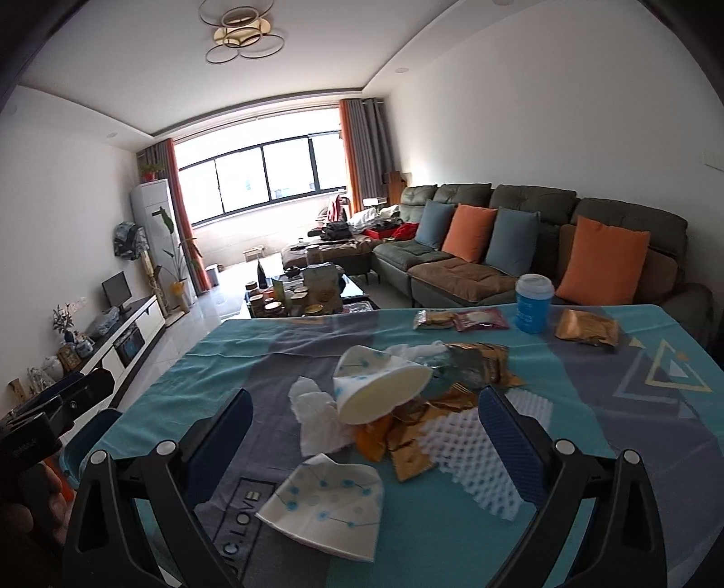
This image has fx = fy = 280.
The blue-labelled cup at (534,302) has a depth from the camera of 35 centimetres.
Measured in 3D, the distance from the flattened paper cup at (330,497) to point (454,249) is 201 centimetres.
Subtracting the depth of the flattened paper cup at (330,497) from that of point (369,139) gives 331 centimetres.
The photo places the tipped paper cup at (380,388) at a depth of 24 centimetres.
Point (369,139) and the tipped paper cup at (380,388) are 417 centimetres apart.
